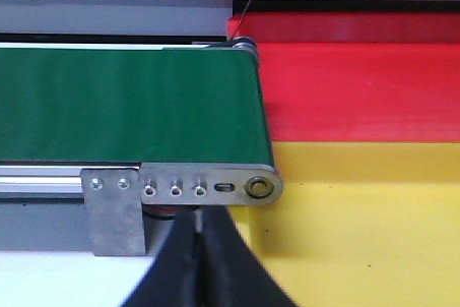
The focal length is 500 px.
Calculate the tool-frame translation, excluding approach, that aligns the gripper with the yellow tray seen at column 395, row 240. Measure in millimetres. 124 mm right / 121 mm down
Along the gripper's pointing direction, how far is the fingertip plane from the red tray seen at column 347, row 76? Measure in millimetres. ~396 mm
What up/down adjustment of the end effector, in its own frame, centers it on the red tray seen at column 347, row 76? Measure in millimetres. 76 mm down
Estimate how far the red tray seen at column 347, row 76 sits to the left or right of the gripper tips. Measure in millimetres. 148 mm right
